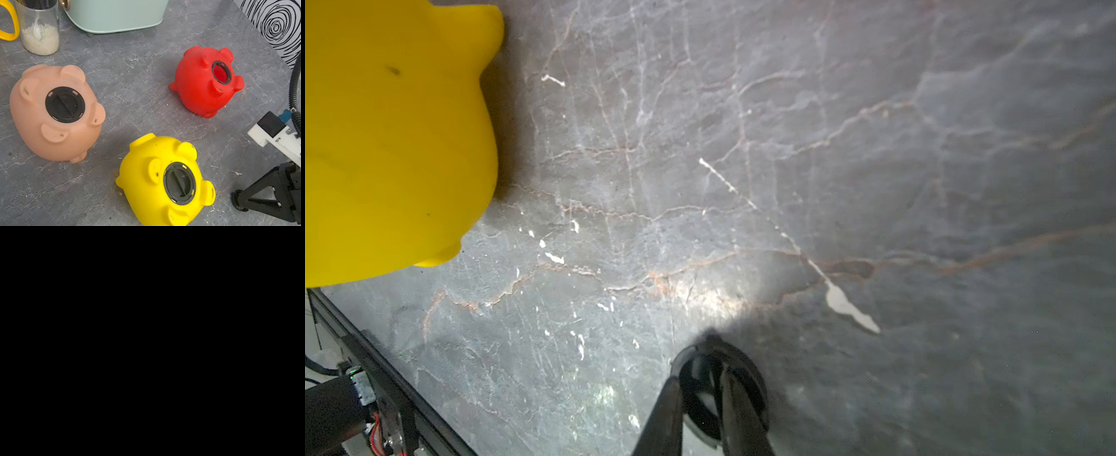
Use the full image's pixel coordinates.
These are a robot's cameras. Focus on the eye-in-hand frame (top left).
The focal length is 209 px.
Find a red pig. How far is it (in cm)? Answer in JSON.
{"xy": [197, 88], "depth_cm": 36.2}
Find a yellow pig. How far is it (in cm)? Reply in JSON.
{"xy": [139, 191], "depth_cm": 23.7}
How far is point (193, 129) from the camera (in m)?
0.411
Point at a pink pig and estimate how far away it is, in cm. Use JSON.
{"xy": [32, 127], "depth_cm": 23.1}
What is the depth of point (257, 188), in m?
0.326
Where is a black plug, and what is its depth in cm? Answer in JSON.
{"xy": [64, 104], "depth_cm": 24.6}
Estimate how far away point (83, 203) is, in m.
0.289
